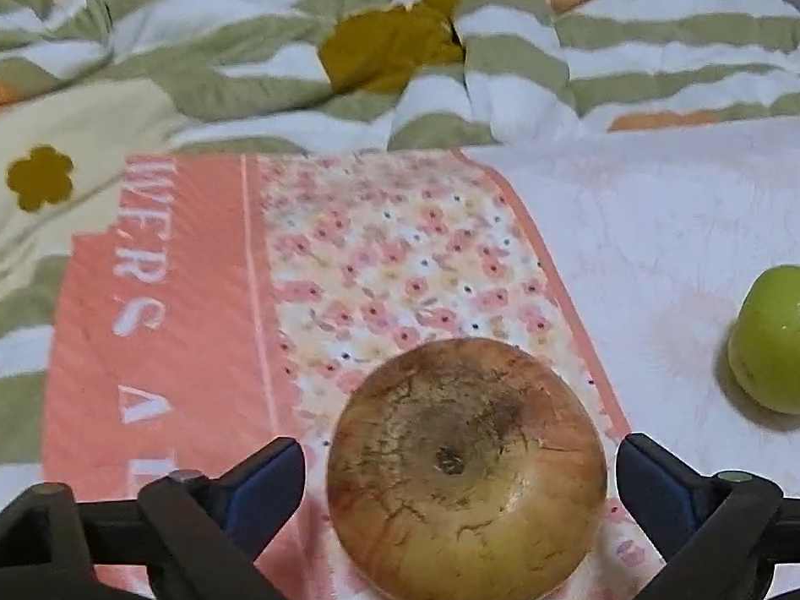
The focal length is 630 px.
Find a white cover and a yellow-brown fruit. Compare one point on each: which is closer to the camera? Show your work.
White cover: at (675, 221), depth ≈ 27.5 cm
Yellow-brown fruit: at (465, 476), depth ≈ 13.1 cm
Compare the depths: 13.1 < 27.5
Closer to the camera: yellow-brown fruit
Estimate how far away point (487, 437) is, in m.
0.135
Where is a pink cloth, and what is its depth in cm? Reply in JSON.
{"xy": [167, 324], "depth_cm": 20.9}
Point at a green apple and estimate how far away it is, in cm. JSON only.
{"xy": [794, 339], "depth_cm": 19.1}
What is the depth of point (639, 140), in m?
0.332
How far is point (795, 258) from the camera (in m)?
0.271
